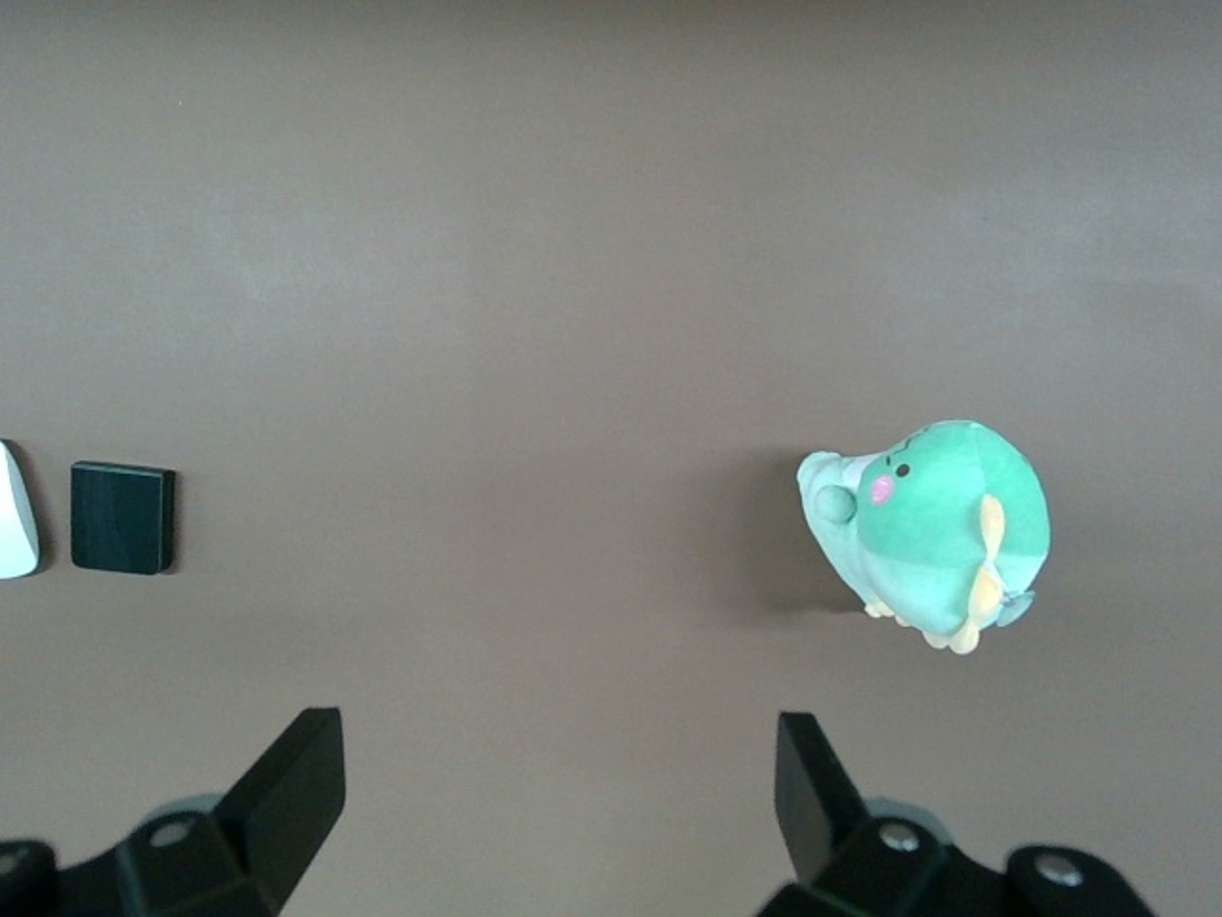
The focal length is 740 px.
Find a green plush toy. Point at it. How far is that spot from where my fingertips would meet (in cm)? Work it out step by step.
Where the fingertips would meet: at (567, 730), depth ~ 16.4 cm
Green plush toy: at (930, 524), depth ~ 40.5 cm
Forward = object depth - fingertip depth = 40.5 - 16.4 = 24.1 cm
Right of the fingertips ~ 18.4 cm
Down from the fingertips ~ -2.5 cm
Total distance = sqrt(forward**2 + right**2 + down**2) = sqrt(24.1**2 + 18.4**2 + (-2.5)**2) = 30.4 cm
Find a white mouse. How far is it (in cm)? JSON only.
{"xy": [20, 533], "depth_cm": 57.3}
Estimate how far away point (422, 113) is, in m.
0.55
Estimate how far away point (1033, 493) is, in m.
0.41
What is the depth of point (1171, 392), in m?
0.56
